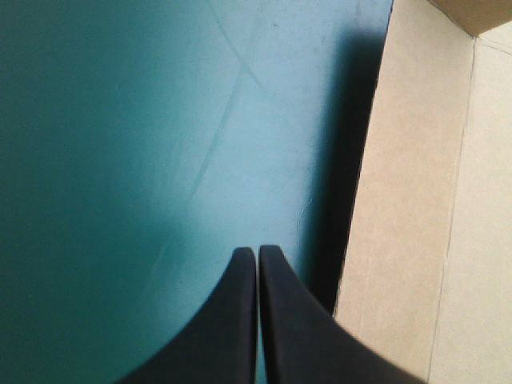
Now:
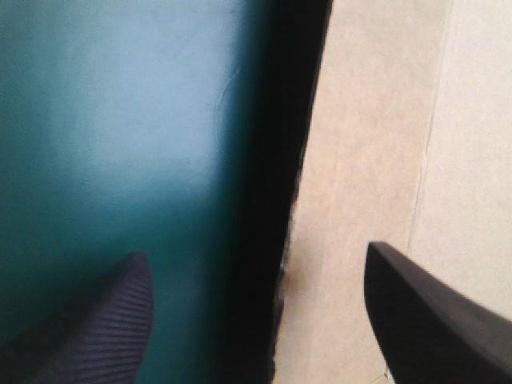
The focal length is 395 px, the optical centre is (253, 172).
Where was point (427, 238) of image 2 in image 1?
[455, 322]
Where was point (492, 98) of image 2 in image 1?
[507, 218]
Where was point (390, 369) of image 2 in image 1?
on the gripper
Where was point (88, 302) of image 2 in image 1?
on the gripper
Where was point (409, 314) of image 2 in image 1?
on the gripper
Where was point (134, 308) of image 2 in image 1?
on the gripper
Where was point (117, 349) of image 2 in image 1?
on the gripper
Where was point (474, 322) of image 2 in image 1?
on the gripper
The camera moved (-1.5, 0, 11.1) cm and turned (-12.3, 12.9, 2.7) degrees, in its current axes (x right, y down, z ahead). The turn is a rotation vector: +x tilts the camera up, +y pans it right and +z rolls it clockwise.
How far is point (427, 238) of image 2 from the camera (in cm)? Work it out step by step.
Match in image 1: (455, 322)
Lens distortion: small
With the camera's turn undone = (455, 322) rotated by (12.3, -12.9, -2.7) degrees = (350, 216)
Disparity in x = 350 − 427 = -77 px
Pixels from centre = 350 − 253 = 97 px
Depth = (focal length × move right − pixels from centre × move ahead) / disparity = (395 × (-1.5) − 97 × 11.1) / (-77) = (-592.5 − 1076.7) / (-77) = -1669.2 / (-77) = 21.7 cm
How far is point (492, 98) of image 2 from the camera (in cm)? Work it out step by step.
Match in image 1: (507, 218)
Lens distortion: small
With the camera's turn undone = (507, 218) rotated by (12.3, -12.9, -2.7) degrees = (395, 123)
Disparity in x = 395 − 492 = -97 px
Pixels from centre = 395 − 253 = 142 px
Depth = (focal length × move right − pixels from centre × move ahead) / disparity = (395 × (-1.5) − 142 × 11.1) / (-97) = (-592.5 − 1576.2) / (-97) = -2168.7 / (-97) = 22.4 cm
